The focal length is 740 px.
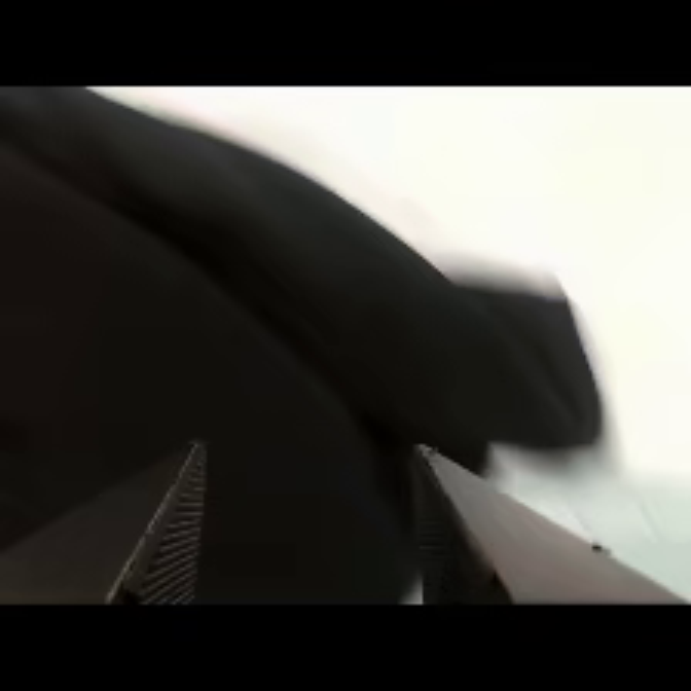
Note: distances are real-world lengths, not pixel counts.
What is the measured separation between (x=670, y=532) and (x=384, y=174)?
0.732 ft

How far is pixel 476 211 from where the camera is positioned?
14.48 inches

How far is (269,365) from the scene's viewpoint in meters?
0.304

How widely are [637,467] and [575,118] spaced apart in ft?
0.583

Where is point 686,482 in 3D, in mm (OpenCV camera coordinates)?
(178, 61, 363)

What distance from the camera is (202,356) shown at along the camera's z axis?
30.1 cm

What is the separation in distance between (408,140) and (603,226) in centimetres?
10.7

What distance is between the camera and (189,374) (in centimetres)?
30.0

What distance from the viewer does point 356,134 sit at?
0.366m

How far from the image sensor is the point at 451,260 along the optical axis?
14.27 inches

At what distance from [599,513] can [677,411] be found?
2.61 inches

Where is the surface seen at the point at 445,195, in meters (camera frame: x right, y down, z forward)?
(0.061, -0.080, 0.367)

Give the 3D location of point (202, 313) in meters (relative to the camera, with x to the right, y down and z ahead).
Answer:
(-0.049, -0.018, 0.302)

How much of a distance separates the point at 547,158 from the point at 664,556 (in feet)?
0.669

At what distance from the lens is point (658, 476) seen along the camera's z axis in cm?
36.2

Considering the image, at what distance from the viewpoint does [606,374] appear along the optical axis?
36.3cm

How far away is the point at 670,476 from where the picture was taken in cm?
36.2

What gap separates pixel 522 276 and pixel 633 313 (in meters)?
0.060
